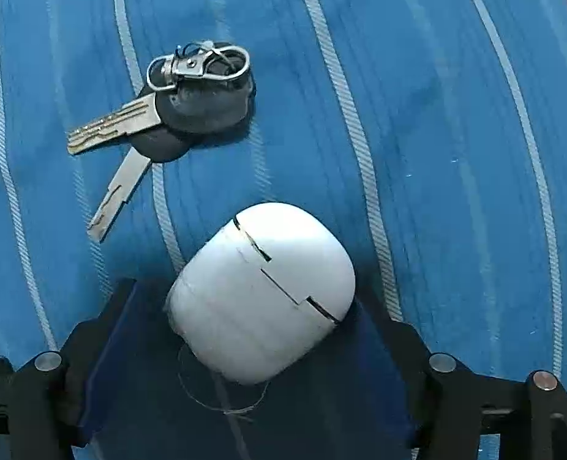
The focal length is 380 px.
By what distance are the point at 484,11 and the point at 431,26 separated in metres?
0.026

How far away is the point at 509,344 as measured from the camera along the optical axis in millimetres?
123

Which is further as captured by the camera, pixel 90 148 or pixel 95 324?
pixel 90 148

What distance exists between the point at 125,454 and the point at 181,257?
0.096 m

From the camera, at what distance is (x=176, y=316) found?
0.106m

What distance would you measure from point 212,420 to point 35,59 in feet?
0.524

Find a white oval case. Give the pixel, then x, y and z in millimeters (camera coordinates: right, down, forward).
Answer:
(264, 300), at (-5, 19, 101)

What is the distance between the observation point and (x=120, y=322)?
0.301 feet

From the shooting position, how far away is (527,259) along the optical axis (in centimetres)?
11.9

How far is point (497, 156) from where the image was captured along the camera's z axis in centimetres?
11.6

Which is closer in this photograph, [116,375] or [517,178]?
[116,375]

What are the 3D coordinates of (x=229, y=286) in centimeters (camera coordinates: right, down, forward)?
(-1.4, 1.5, 10.1)

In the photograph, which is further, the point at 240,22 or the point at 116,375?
the point at 240,22

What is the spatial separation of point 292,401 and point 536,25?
0.173m

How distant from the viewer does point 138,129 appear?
112mm

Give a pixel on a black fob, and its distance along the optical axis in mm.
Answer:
(178, 117), 108 mm

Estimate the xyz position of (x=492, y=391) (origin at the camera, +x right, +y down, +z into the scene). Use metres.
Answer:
(0.050, 0.039, 0.074)

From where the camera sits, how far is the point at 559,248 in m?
0.118

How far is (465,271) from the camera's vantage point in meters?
0.121
